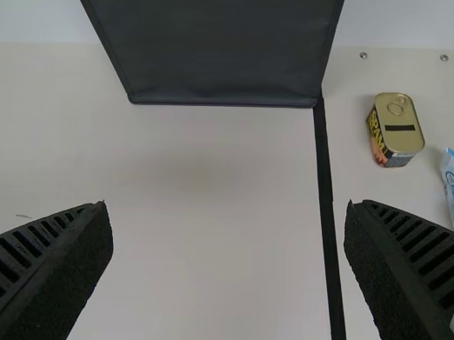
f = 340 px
So how long's the small tin, in meters? Number only.
0.109
Need depth of the small tin from the camera. Give it in meters. Number only.
0.474
